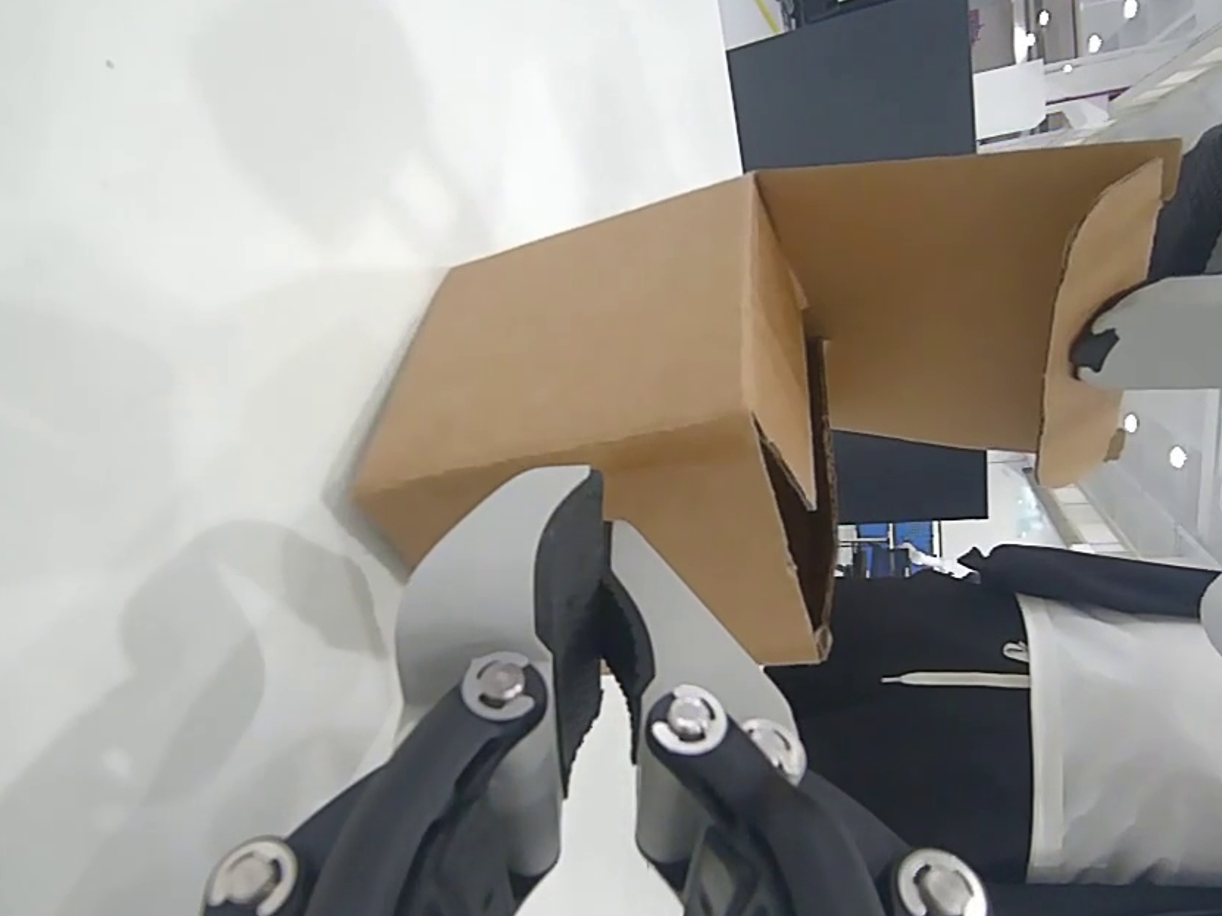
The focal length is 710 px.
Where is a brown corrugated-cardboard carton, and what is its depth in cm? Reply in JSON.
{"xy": [685, 346], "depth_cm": 14.6}
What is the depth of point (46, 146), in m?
0.103
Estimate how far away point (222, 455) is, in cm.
13.0
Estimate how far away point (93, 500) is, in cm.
10.8
